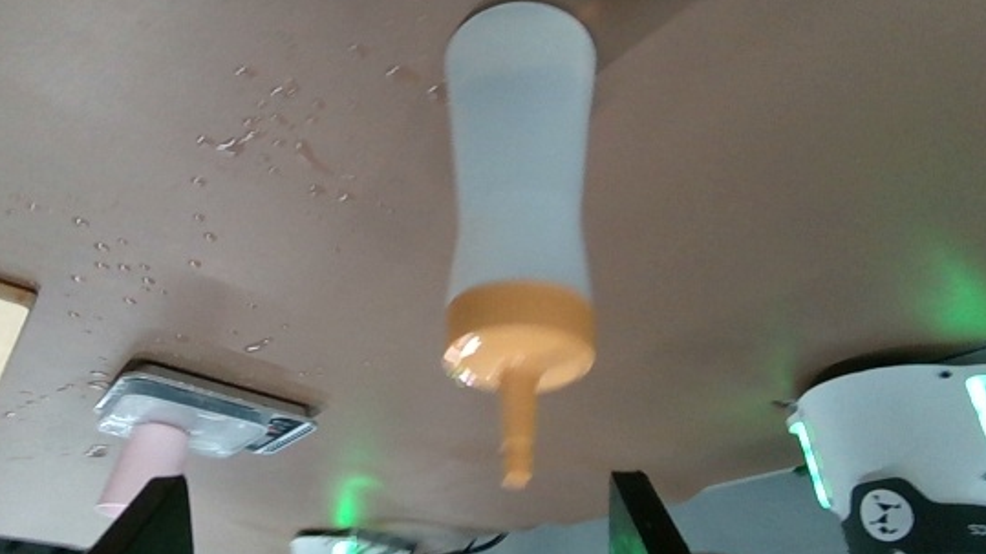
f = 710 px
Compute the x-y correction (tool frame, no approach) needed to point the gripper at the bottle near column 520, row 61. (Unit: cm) right by 4.2 cm / up by 11.2 cm
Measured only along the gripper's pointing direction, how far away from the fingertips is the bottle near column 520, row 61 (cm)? around 14.8 cm
